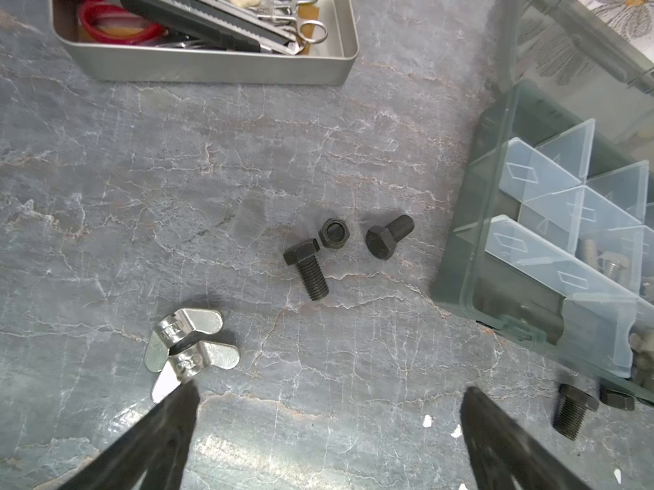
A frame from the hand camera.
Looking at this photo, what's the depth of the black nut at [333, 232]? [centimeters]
The black nut at [333, 232] sits about 21.2 centimeters away.
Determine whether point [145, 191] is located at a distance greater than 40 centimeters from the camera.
Nope.
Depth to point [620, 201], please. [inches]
Around 10.1 inches.
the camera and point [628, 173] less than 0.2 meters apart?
Nope.
